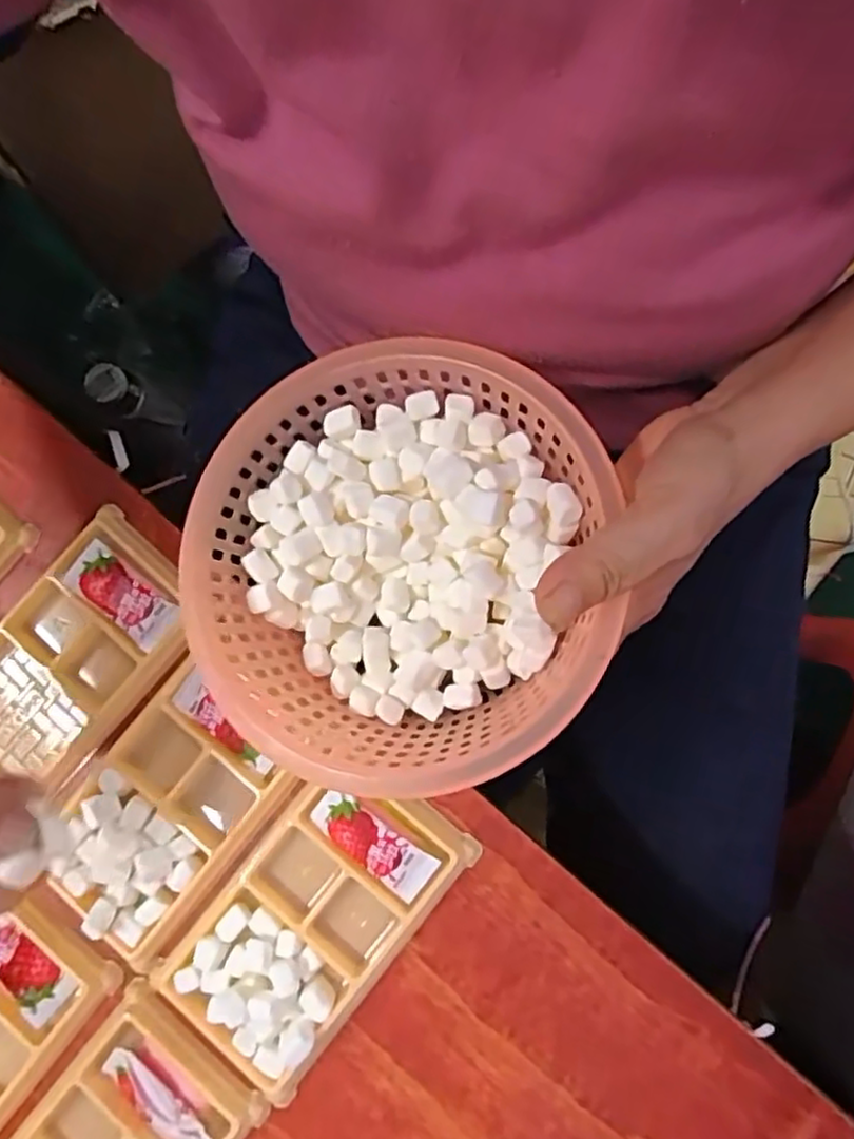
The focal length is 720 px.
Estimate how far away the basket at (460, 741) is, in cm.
29.3
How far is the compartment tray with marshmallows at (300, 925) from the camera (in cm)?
31.5
